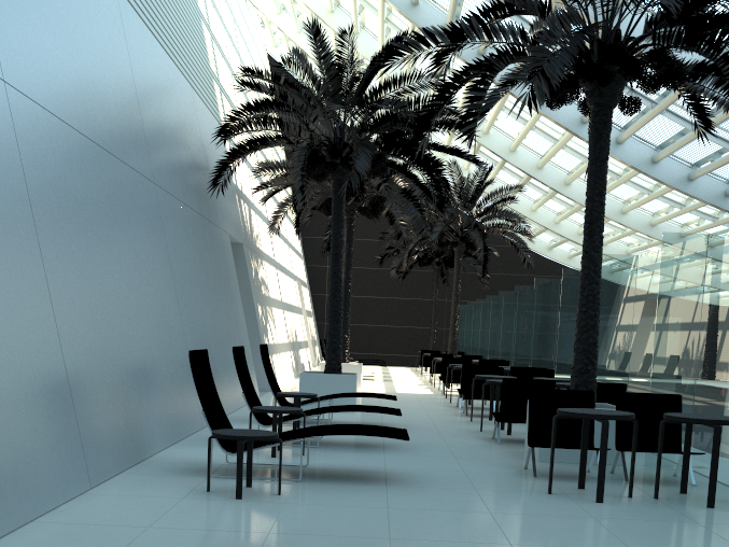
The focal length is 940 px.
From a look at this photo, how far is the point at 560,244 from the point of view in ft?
128

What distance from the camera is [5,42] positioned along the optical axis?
26.3 ft

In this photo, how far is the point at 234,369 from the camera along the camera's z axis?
53.2 feet

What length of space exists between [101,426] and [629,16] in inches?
493

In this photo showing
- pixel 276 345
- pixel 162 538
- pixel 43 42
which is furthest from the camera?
pixel 276 345

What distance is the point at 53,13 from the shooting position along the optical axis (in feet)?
31.7

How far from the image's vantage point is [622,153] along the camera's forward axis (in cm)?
2304

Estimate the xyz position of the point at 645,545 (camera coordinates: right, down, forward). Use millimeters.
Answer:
(1957, 1868, 6299)

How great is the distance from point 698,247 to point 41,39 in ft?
23.3

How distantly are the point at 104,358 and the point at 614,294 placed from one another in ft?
25.1

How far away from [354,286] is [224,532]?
35.6 metres

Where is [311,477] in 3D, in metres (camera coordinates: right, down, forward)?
(-0.50, 1.91, 8.68)

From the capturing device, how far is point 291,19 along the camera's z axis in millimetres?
35739

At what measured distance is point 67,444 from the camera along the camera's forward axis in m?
7.23

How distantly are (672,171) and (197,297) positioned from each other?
13420 millimetres

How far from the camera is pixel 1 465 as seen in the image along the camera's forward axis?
5944mm

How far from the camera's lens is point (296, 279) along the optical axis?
34.9m

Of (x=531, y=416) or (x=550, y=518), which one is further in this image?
(x=531, y=416)

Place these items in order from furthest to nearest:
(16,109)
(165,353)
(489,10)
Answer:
(489,10), (165,353), (16,109)

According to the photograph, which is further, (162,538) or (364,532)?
(364,532)

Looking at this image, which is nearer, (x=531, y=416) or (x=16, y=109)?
(x=16, y=109)

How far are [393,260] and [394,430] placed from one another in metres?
32.7

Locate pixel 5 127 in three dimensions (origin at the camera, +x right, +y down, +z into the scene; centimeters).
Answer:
(-275, -109, 755)
